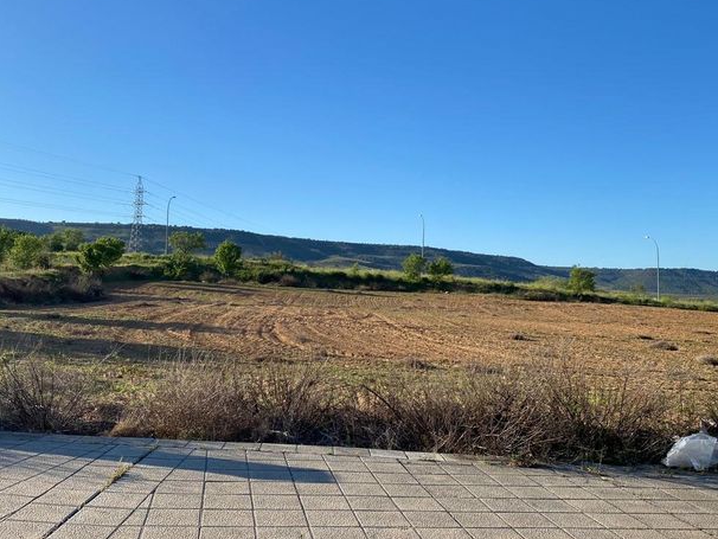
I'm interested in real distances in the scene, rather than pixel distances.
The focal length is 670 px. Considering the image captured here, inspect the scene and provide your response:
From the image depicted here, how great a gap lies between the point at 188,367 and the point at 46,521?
114 inches

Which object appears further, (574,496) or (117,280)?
(117,280)

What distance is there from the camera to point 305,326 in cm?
2970

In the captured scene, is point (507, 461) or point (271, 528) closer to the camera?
point (271, 528)

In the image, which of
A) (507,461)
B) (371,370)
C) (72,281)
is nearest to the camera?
(507,461)

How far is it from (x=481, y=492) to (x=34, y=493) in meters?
3.13

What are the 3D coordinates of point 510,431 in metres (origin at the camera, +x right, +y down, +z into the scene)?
(1.36, 1.46, 6.16)

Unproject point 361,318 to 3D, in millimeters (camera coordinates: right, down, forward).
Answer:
(146, 2710, 37690)

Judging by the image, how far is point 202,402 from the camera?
249 inches

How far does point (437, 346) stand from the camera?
23.2 meters

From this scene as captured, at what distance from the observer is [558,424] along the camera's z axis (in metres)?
6.30

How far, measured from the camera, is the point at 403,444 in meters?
6.54

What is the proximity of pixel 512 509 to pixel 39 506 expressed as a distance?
10.2 feet

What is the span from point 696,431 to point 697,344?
79.1 feet

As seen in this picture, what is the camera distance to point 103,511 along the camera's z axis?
13.7 feet

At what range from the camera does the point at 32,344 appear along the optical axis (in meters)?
16.0

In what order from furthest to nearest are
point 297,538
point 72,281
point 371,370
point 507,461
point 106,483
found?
point 72,281, point 371,370, point 507,461, point 106,483, point 297,538

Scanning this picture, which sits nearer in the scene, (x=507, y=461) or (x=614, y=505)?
(x=614, y=505)

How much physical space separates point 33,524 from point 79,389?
9.46 feet

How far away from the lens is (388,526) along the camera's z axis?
4.23m

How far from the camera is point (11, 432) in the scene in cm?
605

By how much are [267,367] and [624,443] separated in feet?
12.4

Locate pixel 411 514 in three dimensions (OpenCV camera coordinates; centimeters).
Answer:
(34, 160, 446)
